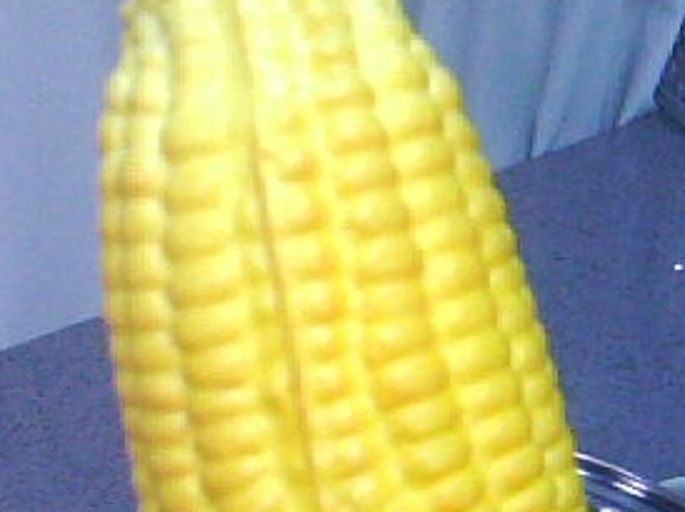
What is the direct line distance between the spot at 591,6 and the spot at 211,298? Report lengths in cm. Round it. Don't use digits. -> Eighty-two centimetres
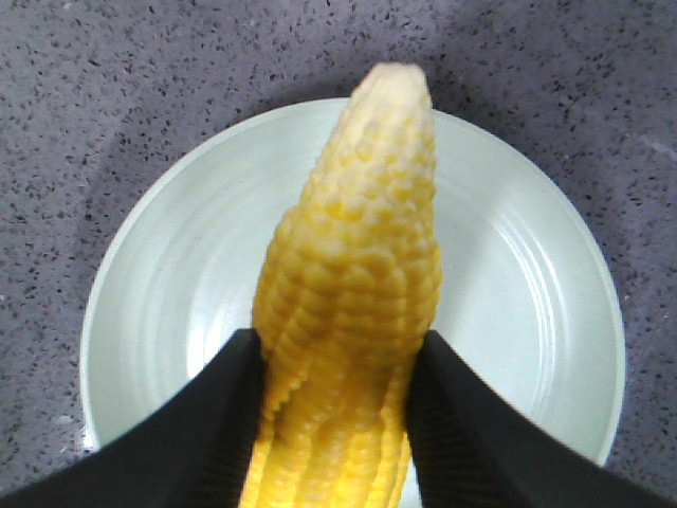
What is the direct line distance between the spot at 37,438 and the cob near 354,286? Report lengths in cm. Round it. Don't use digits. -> Nineteen centimetres
